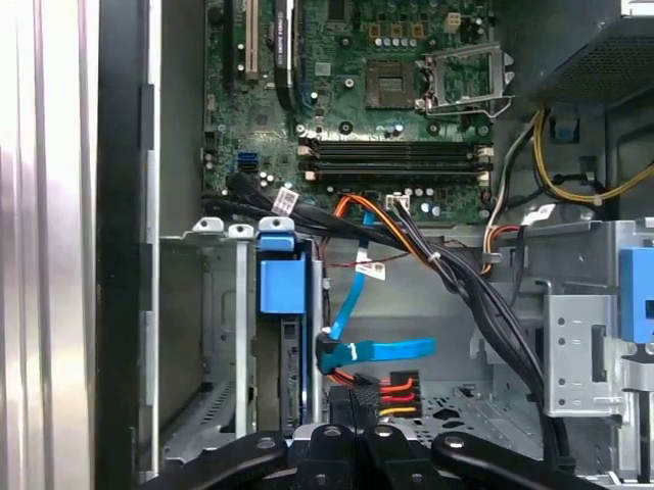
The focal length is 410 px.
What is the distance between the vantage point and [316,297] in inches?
8.39

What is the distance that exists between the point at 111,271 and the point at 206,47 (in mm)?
246

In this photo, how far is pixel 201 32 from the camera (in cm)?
33.7

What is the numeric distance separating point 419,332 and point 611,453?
0.17m

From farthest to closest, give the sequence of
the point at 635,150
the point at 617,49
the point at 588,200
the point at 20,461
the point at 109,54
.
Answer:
the point at 20,461
the point at 635,150
the point at 588,200
the point at 617,49
the point at 109,54

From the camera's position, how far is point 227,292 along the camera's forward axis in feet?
1.17

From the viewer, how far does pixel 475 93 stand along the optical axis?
13.51 inches

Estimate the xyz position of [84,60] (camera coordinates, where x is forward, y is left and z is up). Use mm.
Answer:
(363, 217, 171)

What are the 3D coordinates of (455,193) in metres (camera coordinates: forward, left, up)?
(0.346, -0.112, 0.048)

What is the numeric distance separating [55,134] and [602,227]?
426mm

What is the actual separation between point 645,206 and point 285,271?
29.4cm

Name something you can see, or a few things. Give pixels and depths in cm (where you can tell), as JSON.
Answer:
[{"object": "flat blue wire", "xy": [378, 350]}, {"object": "disk", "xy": [291, 379], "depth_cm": 20.6}]

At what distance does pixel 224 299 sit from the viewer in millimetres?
356

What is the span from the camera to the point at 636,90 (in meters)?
0.30

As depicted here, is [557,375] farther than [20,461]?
No

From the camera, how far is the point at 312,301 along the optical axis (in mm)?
213

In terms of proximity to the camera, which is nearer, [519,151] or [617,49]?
[617,49]

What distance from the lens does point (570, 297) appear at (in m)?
0.20
